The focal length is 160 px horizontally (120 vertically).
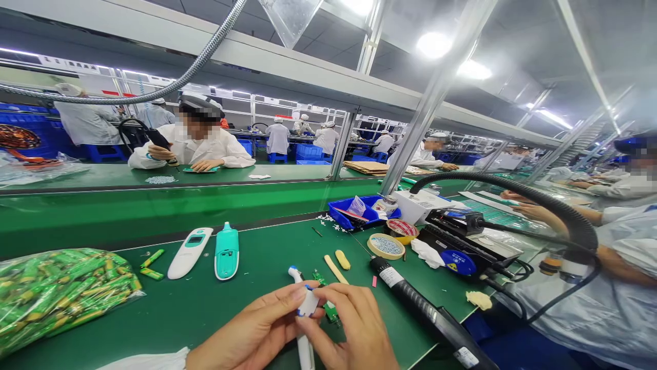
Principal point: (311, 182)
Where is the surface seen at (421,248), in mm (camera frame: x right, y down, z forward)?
(272, 217, 394)

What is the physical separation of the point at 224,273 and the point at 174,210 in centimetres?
67.1

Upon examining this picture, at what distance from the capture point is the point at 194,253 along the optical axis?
0.31m

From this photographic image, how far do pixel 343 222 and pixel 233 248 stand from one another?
0.980 feet

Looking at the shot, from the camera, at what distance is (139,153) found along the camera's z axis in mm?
670

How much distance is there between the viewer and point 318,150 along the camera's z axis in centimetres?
332.9

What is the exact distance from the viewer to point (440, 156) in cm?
738.0

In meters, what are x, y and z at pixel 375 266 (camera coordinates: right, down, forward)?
(0.130, 0.228, 0.326)

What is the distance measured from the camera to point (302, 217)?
0.49m

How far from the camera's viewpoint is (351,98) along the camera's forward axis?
24.70 inches

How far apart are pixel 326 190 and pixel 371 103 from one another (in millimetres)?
591

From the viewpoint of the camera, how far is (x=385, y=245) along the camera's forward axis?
0.41 m

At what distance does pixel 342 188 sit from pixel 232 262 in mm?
758

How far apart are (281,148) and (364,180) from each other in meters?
2.60

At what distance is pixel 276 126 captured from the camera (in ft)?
10.03

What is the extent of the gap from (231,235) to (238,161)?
65.2 cm

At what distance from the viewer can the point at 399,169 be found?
53.8 cm

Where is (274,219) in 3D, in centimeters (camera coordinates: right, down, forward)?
(-11.2, 14.2, 46.4)
